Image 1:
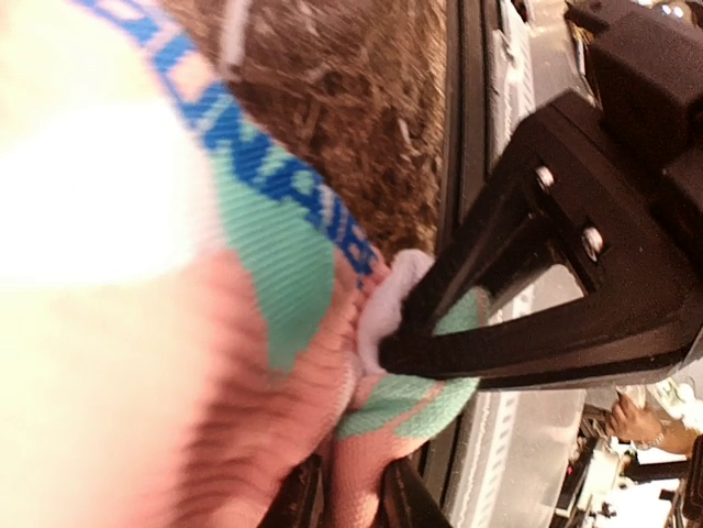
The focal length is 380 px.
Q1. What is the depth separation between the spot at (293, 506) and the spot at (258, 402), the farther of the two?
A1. 2.1 centimeters.

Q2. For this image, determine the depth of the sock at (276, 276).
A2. 8.5 centimeters.

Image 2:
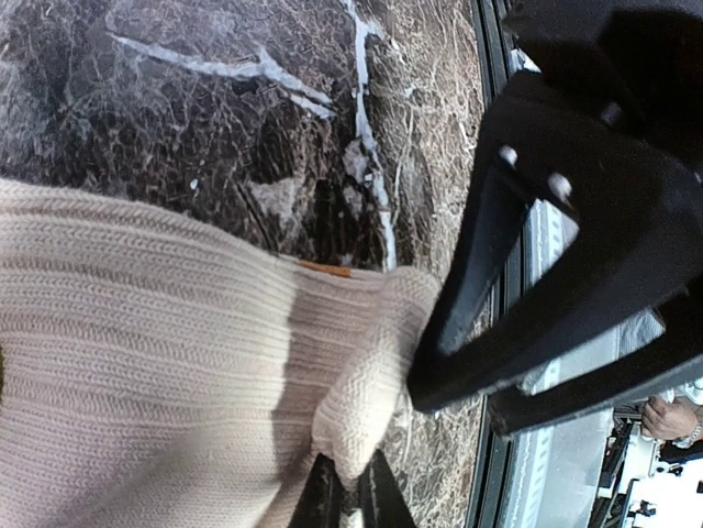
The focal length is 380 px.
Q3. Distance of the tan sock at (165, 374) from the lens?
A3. 6.5 centimeters.

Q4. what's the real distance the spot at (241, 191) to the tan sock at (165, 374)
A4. 5.0 centimeters.

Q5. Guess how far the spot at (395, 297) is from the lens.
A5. 8.8 centimeters.

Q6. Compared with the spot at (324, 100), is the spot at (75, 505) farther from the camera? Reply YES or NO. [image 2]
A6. NO.

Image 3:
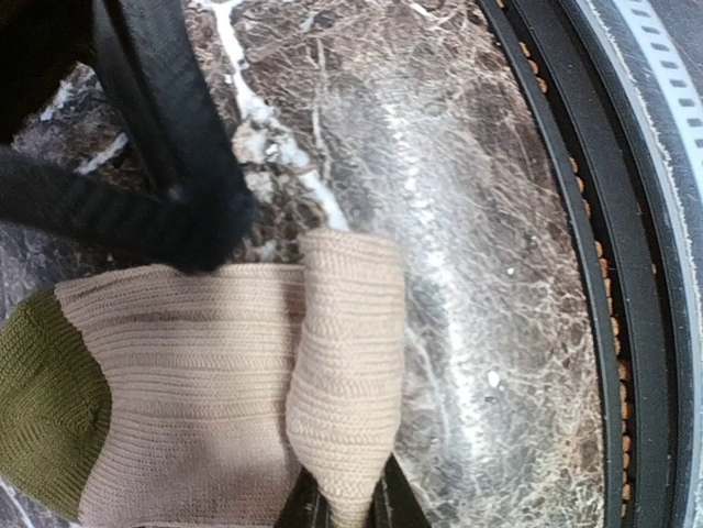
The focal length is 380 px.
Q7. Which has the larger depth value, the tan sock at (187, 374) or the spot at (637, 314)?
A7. The spot at (637, 314).

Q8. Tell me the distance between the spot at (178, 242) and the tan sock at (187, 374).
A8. 4.3 centimeters.

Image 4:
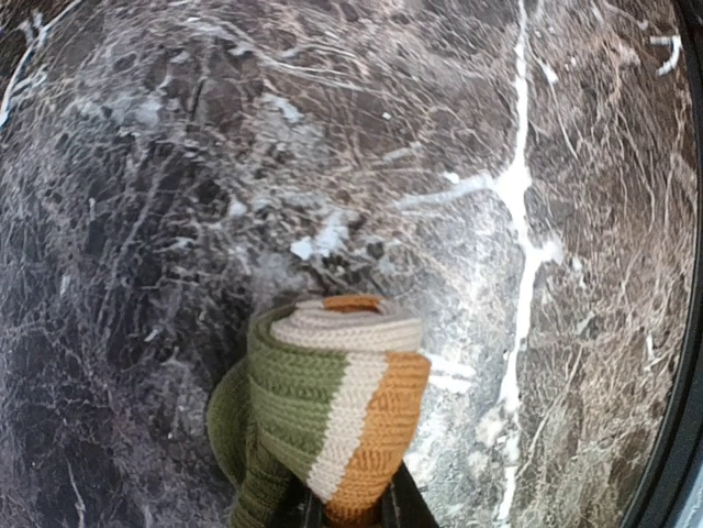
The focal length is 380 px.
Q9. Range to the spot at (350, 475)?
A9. 6.7 centimeters.

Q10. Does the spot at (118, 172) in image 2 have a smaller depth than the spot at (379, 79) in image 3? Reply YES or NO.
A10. YES.

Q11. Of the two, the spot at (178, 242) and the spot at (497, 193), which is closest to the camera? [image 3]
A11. The spot at (178, 242).

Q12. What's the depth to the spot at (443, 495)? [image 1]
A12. 16.6 centimeters.

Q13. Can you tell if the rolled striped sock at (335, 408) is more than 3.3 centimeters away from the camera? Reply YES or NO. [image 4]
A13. YES.

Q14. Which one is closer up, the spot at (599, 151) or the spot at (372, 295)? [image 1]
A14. The spot at (599, 151).

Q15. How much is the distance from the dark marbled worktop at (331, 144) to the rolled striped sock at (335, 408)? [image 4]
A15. 8.4 centimeters.

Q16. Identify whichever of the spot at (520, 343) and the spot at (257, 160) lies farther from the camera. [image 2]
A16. The spot at (257, 160).

